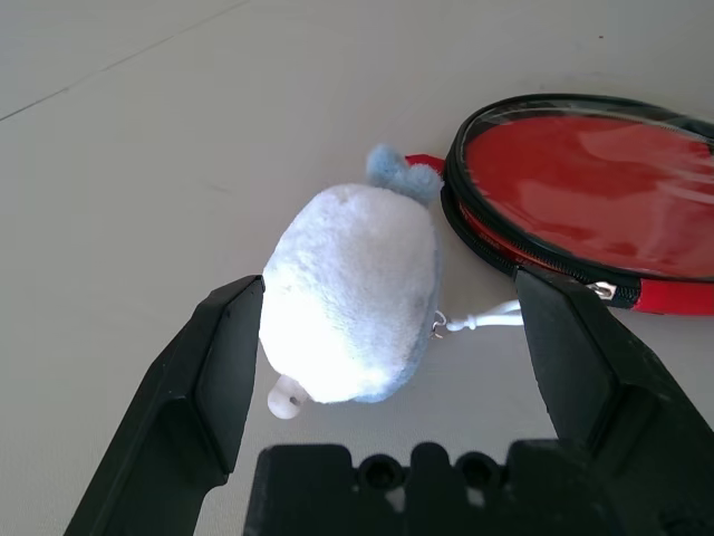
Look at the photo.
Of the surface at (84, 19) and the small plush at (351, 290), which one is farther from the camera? That would be the surface at (84, 19).
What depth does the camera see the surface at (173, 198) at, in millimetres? The depth is 278 mm.
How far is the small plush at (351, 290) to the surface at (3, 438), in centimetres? About 15.6 cm.
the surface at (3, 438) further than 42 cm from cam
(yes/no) No.
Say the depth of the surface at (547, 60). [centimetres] It's 42.0 cm away.
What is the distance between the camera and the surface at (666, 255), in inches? Estimated at 9.0 in.
